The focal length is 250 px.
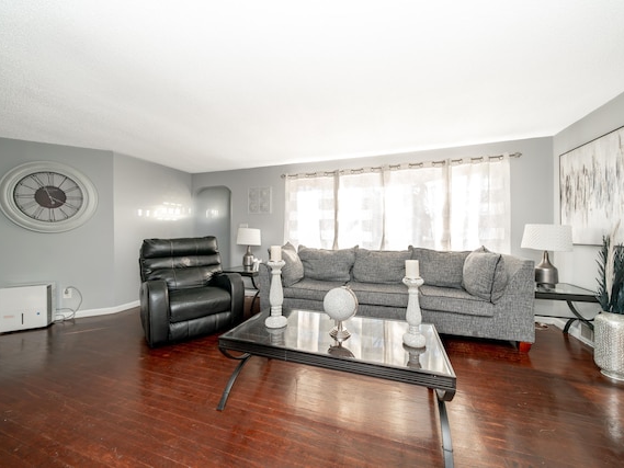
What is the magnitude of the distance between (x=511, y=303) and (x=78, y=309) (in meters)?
5.07

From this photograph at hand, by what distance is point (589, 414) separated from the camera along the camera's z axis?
1454mm

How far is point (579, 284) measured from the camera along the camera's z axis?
8.29ft

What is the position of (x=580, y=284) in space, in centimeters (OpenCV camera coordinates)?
(275, 51, 251)

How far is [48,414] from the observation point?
158 centimetres

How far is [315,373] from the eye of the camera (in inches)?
78.3

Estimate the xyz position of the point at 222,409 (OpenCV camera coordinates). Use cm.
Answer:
(-54, 106, 157)

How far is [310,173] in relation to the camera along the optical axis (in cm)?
400

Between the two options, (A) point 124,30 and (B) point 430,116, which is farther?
(B) point 430,116

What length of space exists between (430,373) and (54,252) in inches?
176

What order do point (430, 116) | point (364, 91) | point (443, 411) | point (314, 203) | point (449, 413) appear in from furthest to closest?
point (314, 203), point (430, 116), point (364, 91), point (449, 413), point (443, 411)

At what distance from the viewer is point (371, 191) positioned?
368cm

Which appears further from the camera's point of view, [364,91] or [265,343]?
[364,91]

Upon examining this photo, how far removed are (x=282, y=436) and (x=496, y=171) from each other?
11.6 feet

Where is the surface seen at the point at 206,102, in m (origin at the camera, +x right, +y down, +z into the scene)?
(-0.91, -1.15, 2.26)

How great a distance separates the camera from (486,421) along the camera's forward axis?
1.43 meters

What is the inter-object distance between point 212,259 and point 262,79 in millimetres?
2313

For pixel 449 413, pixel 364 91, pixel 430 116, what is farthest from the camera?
pixel 430 116

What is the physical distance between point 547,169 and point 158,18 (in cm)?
399

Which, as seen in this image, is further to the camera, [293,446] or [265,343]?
[265,343]

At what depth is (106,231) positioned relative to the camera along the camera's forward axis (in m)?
3.62

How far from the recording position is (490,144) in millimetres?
3139

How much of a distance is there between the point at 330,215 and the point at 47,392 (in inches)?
129
